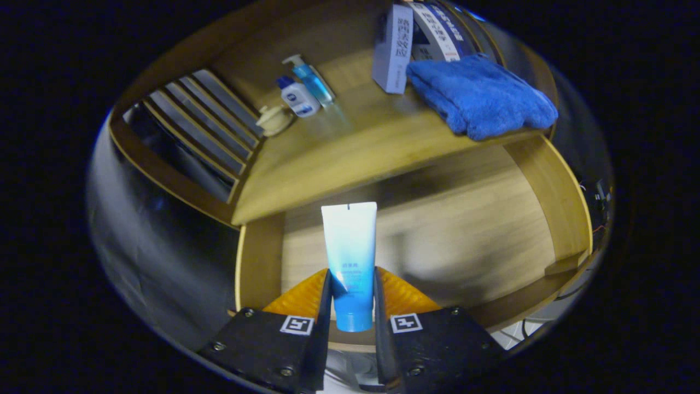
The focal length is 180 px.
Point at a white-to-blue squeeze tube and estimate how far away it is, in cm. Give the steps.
Position in the image: (350, 251)
Edge pixels: (329, 270), (375, 266)
Span in the image = √((375 − 329)² + (270 − 266)²) = 46 px
True span ≈ 3.4 cm
Depth = focal length × true span ÷ span in the image = 180 × 3.4 ÷ 46 = 13.3 cm
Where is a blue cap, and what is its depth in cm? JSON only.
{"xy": [284, 82], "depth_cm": 27.2}
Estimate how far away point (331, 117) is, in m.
0.308
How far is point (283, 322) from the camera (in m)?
0.061
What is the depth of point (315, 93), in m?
0.315
